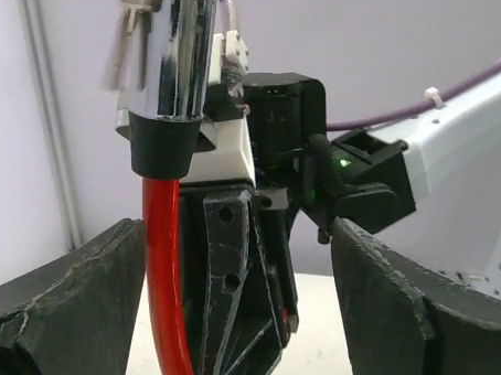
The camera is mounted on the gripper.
Say whether the arm needs to shift left or right to align with the cylinder seen at (173, 51).
1. right
2. left
2
i need the depth for the cylinder seen at (173, 51)
1. 5 inches
2. 9 inches
3. 16 inches
4. 3 inches
1
